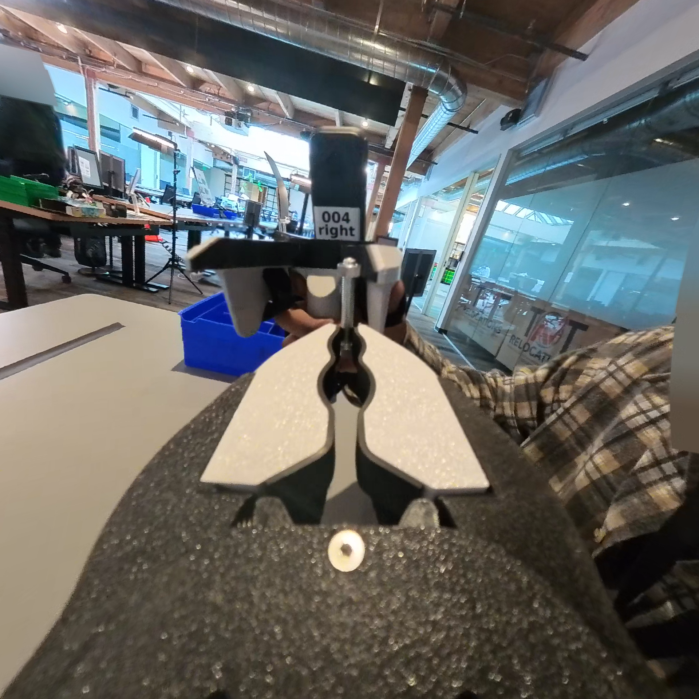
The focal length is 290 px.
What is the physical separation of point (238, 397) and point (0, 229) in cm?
279.1

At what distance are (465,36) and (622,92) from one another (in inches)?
66.99

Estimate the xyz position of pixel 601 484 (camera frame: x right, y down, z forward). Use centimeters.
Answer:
(24.7, 13.1, 28.6)

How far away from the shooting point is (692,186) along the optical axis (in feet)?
6.610

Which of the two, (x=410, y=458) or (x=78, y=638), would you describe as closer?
(x=78, y=638)

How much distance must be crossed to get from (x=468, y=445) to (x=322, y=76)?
4.712 m

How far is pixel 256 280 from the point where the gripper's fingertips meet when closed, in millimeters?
80

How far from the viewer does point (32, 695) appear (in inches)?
1.50

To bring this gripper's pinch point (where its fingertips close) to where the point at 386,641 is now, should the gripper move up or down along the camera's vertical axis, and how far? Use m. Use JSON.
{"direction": "down", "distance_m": 0.050}

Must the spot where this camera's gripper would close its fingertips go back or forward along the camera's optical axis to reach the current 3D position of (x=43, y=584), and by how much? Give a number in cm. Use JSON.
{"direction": "forward", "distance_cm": 7.6}

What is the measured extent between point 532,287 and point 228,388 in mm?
3778

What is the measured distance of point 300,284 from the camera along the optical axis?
0.727 feet

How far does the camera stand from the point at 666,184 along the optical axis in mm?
2174

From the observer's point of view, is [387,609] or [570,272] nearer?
[387,609]

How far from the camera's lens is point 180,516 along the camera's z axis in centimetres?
5.7

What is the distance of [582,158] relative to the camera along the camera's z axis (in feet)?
9.389

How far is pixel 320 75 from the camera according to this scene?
3.459 metres

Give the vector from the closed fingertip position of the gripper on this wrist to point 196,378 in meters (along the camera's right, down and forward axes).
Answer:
(-0.265, 0.061, 0.368)

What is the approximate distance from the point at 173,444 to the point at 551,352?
10.493ft

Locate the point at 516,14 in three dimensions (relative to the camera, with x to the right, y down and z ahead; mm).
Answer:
(1546, -3101, 2716)

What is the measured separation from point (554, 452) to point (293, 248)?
1.190 ft

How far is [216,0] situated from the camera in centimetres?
277.2

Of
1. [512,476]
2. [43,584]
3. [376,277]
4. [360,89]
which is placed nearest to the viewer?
[512,476]

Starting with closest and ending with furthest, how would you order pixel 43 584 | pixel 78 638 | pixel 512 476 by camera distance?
1. pixel 78 638
2. pixel 512 476
3. pixel 43 584

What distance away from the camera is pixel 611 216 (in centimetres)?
251.6

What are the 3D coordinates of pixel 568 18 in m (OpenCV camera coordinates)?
(1.973, -2.978, 2.637)

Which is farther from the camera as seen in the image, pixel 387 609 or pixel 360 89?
pixel 360 89
